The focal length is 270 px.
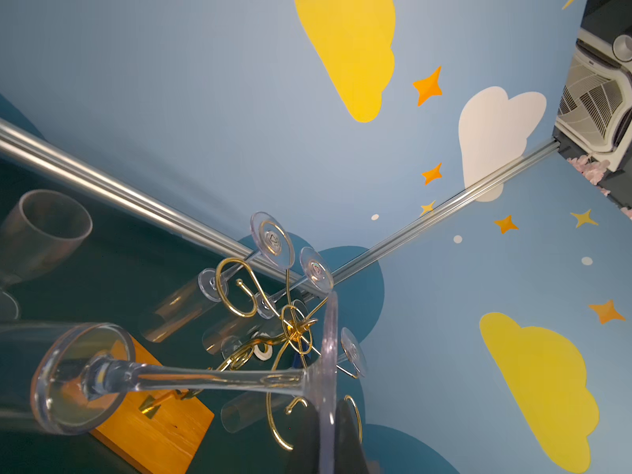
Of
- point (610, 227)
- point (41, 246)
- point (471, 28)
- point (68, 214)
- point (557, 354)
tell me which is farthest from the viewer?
point (610, 227)

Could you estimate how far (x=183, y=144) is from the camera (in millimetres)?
510

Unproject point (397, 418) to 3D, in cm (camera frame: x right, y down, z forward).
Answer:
(24.6, 50.8, 74.3)

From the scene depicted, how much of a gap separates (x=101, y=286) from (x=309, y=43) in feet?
1.666

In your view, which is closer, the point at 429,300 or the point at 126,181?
the point at 126,181

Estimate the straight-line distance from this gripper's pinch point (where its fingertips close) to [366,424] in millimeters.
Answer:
861

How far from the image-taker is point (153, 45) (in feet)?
1.307

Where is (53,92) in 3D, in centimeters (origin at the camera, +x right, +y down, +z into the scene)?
(-37.0, -18.9, 40.6)

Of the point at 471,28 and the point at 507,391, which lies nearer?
the point at 471,28

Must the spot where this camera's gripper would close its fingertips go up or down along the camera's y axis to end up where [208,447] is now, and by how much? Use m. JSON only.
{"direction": "down", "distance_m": 0.294}

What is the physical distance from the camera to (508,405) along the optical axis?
626 mm

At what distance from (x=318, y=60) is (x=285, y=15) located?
0.251ft

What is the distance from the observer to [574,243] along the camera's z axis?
68.5cm

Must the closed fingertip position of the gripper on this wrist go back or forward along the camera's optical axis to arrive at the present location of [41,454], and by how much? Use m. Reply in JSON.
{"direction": "forward", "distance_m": 0.209}

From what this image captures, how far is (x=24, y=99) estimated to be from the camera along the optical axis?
402mm

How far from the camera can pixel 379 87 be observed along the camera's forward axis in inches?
20.93

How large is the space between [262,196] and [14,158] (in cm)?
39.6

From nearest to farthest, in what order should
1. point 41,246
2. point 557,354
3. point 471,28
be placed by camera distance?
point 41,246
point 471,28
point 557,354

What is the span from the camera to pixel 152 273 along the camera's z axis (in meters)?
0.550

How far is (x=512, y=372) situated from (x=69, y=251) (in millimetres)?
905

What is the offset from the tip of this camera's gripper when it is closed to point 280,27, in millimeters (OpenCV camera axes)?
(-53, -344, 334)

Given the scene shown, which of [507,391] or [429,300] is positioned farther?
[429,300]

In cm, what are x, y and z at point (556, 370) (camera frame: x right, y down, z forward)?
(58.9, 30.3, 60.5)

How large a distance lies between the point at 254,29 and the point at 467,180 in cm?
70.5

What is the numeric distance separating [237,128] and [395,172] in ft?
1.346

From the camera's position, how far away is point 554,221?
28.56 inches

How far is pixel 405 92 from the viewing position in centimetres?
55.6
